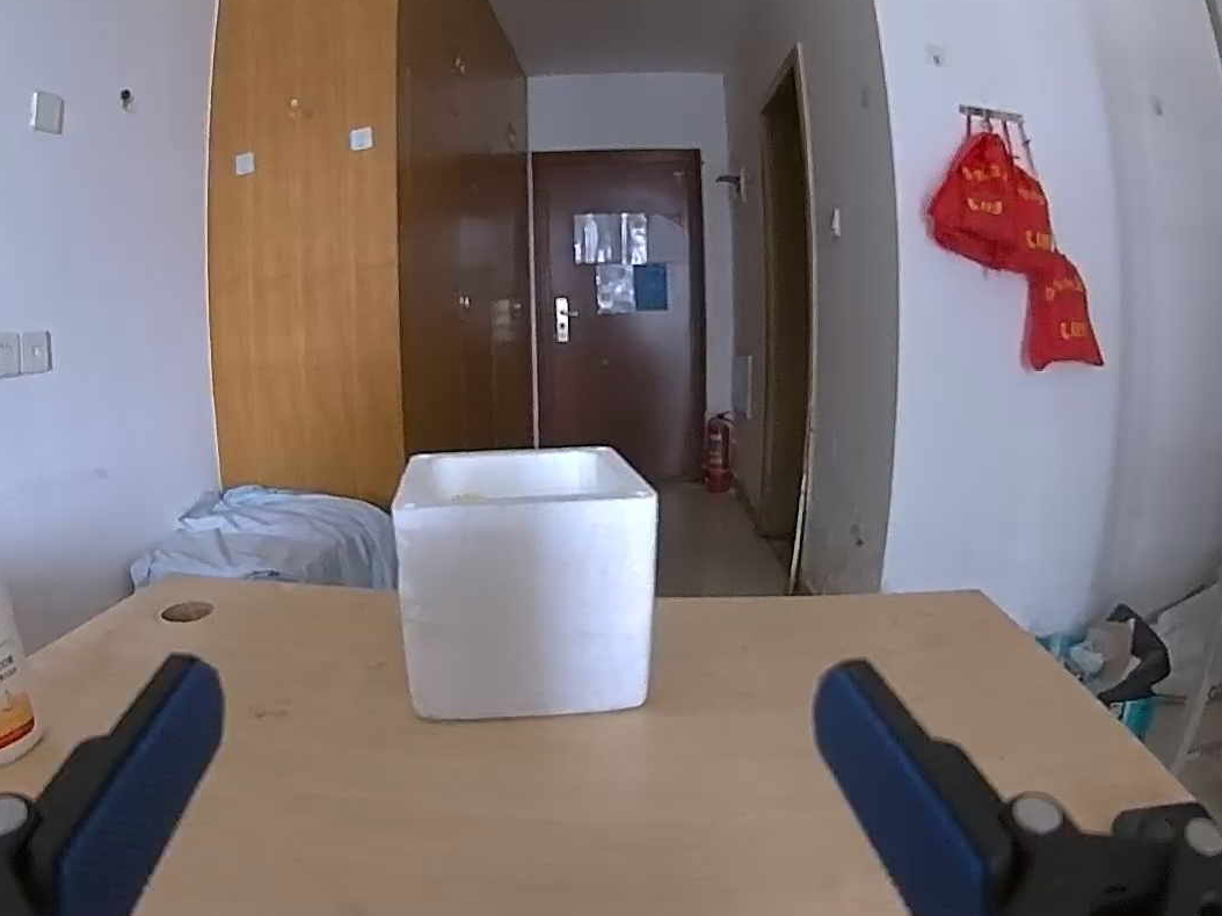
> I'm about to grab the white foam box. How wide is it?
Something like 16.7 centimetres.
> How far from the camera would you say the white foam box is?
Its depth is about 45.4 centimetres.
